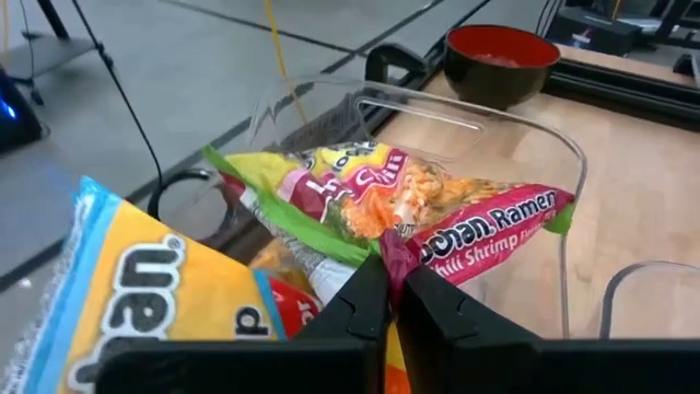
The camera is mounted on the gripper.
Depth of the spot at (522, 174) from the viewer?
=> Looks like 30.6cm.
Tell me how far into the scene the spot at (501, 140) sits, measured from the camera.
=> About 34.0cm.
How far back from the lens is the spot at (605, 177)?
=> About 30.4cm.
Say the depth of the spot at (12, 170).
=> Maybe 161.0cm.
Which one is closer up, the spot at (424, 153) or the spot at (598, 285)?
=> The spot at (598, 285), I think.
